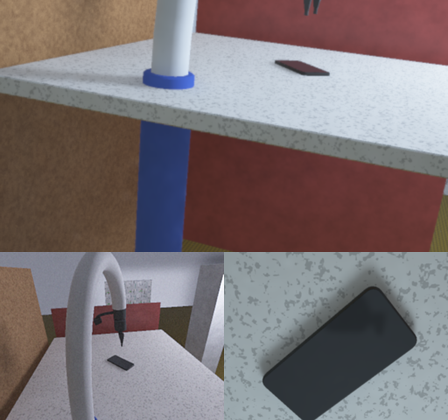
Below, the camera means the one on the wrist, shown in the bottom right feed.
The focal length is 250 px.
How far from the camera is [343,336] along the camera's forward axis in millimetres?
237

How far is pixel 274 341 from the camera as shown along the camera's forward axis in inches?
9.84

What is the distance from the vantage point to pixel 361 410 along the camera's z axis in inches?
10.63

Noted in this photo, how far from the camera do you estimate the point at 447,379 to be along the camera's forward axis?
0.254 metres

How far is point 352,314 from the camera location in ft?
0.754

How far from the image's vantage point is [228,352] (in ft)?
0.839

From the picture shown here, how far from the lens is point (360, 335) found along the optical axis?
23.6 cm
